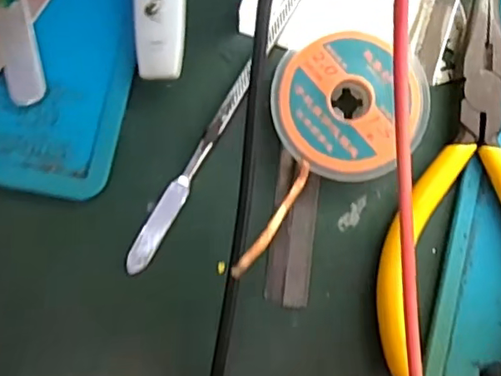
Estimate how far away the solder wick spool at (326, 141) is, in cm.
15.8
